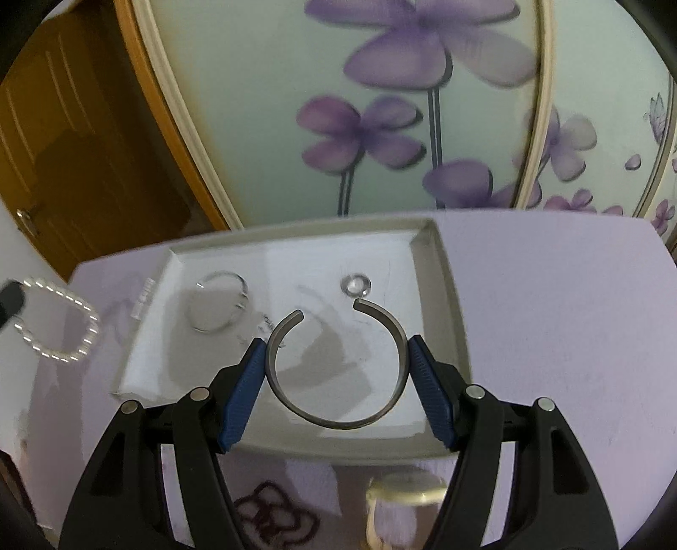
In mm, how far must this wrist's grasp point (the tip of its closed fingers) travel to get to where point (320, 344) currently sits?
66

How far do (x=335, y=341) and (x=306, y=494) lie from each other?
0.117m

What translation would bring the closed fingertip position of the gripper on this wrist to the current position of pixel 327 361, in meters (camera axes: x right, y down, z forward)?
(-0.009, 0.026, 0.054)

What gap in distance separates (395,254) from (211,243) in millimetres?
194

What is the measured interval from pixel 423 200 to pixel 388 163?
0.144m

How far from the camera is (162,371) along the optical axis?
0.192 meters

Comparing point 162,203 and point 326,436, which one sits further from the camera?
point 162,203

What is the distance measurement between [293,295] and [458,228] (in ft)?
0.567

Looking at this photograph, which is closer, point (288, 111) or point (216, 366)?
point (216, 366)

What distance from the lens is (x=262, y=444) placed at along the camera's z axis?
14.6 cm

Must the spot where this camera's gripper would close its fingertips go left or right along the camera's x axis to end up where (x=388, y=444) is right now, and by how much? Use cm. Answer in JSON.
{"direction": "right", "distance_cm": 3.1}

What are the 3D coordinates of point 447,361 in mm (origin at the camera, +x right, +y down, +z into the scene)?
(75, 60, 161)

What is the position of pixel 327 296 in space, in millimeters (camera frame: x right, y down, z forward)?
(-9, 18, 217)

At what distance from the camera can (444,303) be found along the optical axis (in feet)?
0.607

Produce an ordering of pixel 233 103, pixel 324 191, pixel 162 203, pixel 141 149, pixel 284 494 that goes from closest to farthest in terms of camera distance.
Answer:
1. pixel 284 494
2. pixel 233 103
3. pixel 324 191
4. pixel 141 149
5. pixel 162 203

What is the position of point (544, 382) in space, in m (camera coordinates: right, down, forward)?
(0.154, 0.080, 0.136)

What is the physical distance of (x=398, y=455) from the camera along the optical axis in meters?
0.123

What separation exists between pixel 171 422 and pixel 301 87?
1.808 ft

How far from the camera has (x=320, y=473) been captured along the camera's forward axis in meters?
0.133

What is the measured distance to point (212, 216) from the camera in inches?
26.08

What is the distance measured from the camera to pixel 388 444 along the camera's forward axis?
5.45 inches

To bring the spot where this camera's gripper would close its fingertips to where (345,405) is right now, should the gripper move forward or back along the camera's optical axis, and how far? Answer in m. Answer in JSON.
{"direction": "forward", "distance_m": 0.031}

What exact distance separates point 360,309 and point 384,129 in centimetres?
48.5

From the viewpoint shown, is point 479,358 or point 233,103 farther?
point 233,103

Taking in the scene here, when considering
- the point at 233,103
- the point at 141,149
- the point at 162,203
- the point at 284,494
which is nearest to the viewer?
the point at 284,494

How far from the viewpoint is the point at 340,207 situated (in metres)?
0.669

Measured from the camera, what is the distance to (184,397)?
6.8cm
